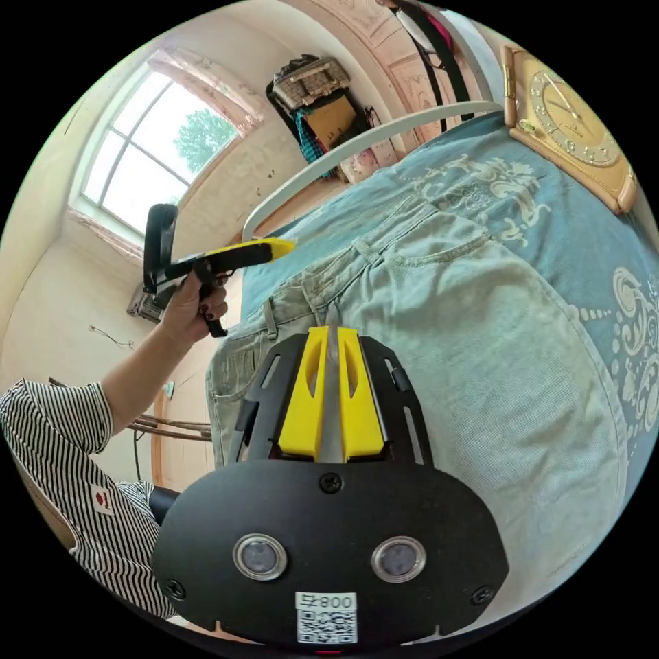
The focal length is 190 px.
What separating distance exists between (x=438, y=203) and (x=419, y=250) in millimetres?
125

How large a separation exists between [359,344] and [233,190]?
2.814m

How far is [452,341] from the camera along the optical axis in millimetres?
173

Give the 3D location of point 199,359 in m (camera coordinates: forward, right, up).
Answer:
(1.958, -1.561, -0.267)

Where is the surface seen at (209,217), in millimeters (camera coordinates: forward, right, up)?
(2046, -1677, 1621)

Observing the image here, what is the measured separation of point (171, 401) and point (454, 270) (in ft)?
11.182

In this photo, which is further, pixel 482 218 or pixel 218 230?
pixel 218 230

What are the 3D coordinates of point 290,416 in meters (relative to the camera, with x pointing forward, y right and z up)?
(0.068, -0.016, -0.030)

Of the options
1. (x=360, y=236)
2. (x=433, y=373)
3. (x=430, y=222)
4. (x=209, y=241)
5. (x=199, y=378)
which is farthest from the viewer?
(x=209, y=241)

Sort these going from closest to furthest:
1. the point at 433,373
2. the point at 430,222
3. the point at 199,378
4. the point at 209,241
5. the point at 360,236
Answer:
the point at 433,373, the point at 430,222, the point at 360,236, the point at 199,378, the point at 209,241

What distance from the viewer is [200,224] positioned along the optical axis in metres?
2.068

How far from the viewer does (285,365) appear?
8.9 cm

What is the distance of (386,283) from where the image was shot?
0.235m

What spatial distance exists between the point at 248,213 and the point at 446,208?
9.083ft

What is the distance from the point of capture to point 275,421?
0.066 m

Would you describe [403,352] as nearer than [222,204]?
Yes

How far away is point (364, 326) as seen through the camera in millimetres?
222

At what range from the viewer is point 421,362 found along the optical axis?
0.580 feet

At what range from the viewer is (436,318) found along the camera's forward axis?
188 millimetres

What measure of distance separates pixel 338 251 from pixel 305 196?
2.147m

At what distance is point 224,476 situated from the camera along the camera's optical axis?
4.3 cm

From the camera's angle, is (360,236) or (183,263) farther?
(360,236)

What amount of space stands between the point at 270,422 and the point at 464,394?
0.559ft
